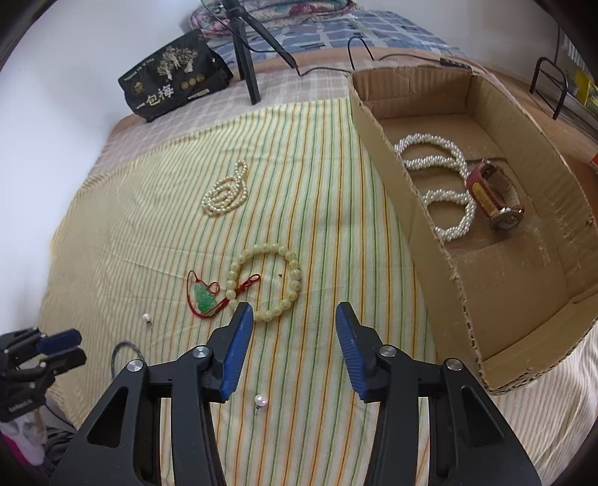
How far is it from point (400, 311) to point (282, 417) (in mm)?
106

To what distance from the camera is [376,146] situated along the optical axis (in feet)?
0.48

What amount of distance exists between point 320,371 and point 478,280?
12.5cm

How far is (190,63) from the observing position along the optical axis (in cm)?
29.5

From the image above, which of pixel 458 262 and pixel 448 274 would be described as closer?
pixel 448 274

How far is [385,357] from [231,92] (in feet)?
1.44

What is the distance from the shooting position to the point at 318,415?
0.392ft

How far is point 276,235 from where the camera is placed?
0.589ft

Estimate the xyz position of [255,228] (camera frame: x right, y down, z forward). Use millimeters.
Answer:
(-32, -16, 188)

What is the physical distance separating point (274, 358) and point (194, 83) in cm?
47.2

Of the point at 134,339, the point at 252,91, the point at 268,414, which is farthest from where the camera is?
the point at 252,91

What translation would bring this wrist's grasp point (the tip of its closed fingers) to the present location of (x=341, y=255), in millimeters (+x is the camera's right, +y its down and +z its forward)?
(32, -32, 32)

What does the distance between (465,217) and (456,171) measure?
5.3 centimetres

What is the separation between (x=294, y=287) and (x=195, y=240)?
0.347 feet

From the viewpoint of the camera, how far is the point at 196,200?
22.1 centimetres

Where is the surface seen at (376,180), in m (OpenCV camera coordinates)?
(0.069, -0.057, 0.179)

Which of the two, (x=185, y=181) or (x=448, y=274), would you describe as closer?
(x=448, y=274)

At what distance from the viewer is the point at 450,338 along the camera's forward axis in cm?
9.1

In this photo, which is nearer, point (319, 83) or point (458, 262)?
point (458, 262)

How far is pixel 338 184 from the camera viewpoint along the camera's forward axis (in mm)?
184

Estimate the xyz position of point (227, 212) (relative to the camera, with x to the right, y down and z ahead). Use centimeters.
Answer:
(-6.1, -3.3, 20.3)

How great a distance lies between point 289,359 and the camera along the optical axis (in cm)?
14.0

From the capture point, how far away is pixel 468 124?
0.575ft

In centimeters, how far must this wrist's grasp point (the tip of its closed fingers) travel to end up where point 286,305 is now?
2.4

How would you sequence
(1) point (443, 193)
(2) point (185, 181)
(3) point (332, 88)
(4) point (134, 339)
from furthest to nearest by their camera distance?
(3) point (332, 88) > (2) point (185, 181) > (4) point (134, 339) > (1) point (443, 193)

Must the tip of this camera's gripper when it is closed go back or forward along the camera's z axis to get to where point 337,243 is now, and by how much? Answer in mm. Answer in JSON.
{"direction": "forward", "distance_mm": 36}

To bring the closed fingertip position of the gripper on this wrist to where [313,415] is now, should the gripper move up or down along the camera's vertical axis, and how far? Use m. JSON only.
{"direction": "down", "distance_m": 0.072}
